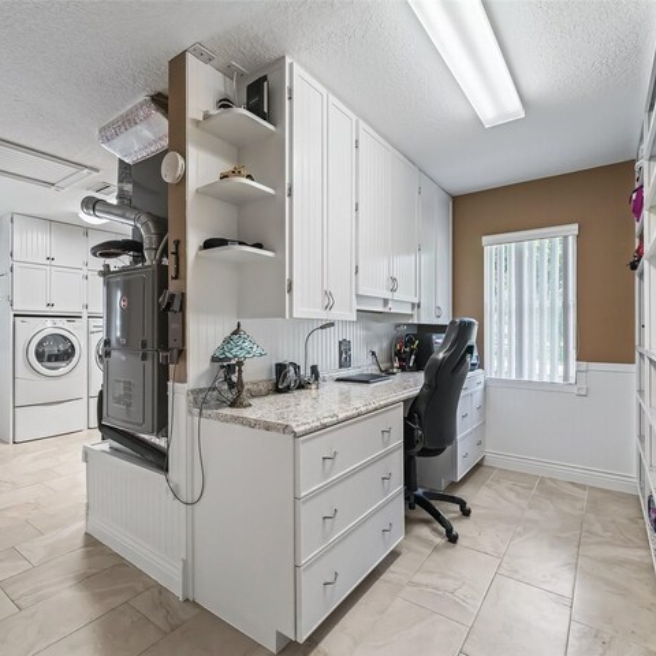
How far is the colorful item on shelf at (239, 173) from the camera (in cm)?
189.1
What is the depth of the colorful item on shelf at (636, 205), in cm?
251.3
